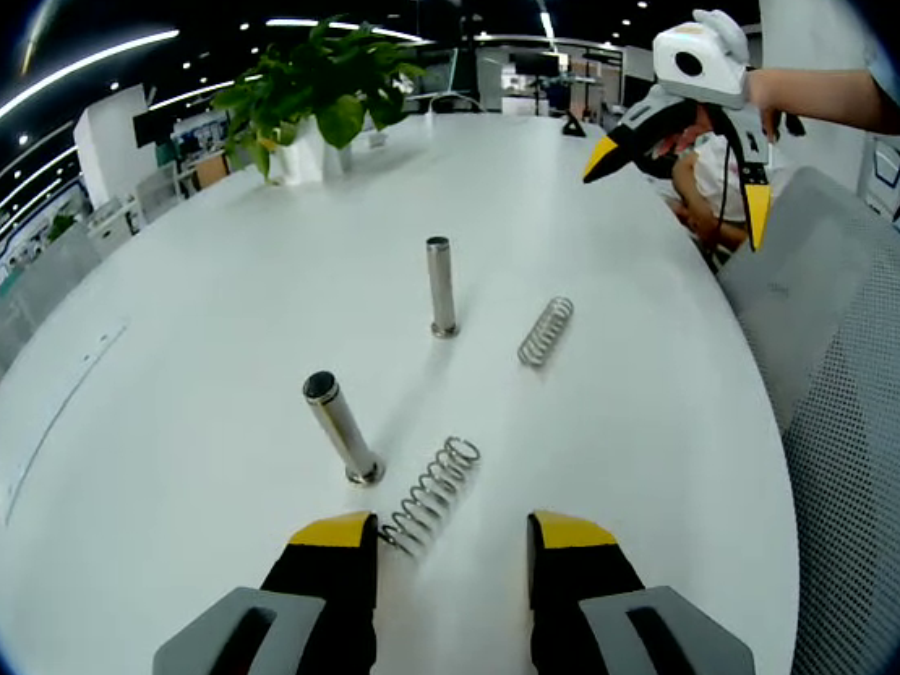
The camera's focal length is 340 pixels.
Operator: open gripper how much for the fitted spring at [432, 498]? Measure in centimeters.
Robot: 1.7 centimeters
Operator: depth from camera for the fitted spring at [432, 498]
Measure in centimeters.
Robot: 13.0 centimeters
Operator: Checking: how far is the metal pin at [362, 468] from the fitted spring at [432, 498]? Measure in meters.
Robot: 0.030 meters
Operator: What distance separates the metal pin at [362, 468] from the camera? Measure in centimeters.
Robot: 13.0 centimeters
